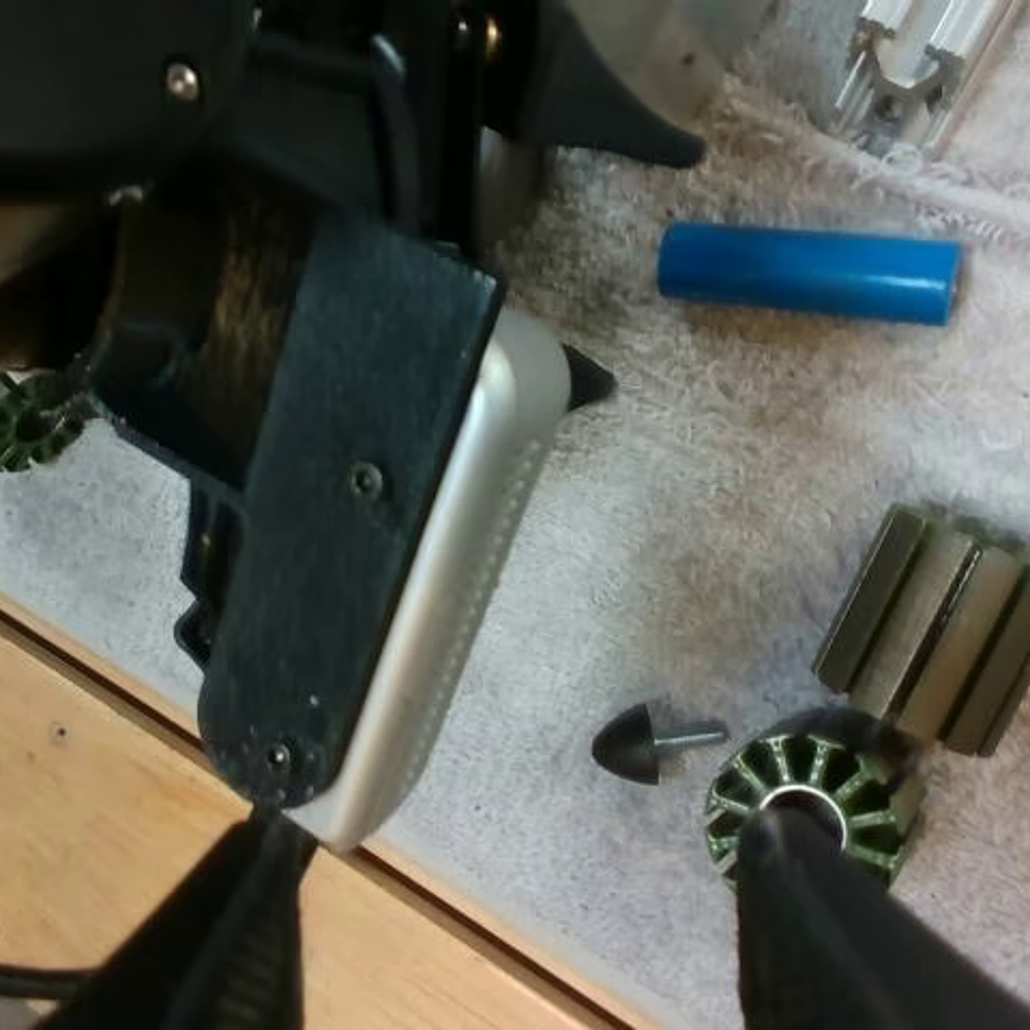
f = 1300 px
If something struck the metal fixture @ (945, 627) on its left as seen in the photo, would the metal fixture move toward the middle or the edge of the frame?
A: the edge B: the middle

A

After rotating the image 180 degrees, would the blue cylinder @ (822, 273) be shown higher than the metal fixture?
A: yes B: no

B

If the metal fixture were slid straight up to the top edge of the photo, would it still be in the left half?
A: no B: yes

A

